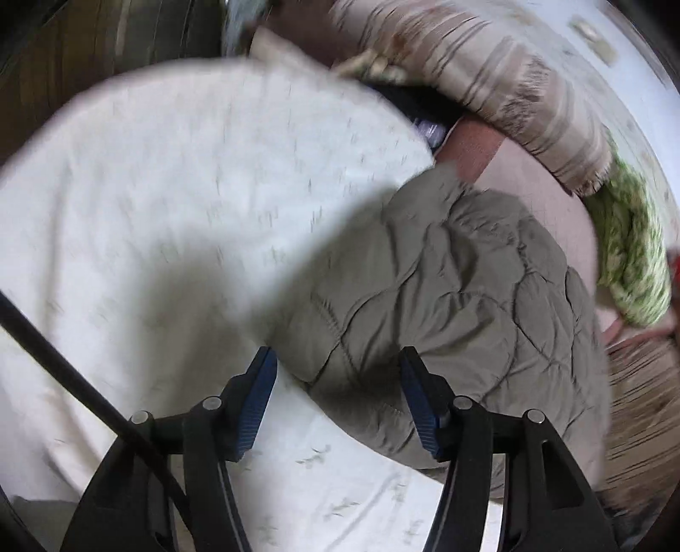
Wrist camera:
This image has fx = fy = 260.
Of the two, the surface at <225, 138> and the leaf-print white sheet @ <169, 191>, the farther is the surface at <225, 138>.
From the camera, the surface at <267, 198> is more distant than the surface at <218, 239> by 5 centimetres.
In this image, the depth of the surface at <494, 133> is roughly 43 centimetres.
